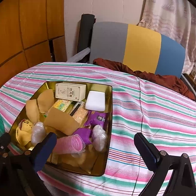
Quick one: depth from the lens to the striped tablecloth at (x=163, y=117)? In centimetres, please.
28.0 centimeters
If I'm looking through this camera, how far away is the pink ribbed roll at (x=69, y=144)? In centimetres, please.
15.0 centimeters
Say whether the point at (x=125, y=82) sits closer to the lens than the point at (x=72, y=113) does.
Nope
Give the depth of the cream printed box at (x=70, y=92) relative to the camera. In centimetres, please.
28.9 centimeters
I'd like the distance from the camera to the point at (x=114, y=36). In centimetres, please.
80.3 centimeters
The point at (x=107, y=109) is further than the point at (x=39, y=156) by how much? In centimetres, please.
23.8 centimeters
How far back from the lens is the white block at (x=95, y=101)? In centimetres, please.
28.1 centimeters
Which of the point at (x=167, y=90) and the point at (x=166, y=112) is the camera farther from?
The point at (x=167, y=90)
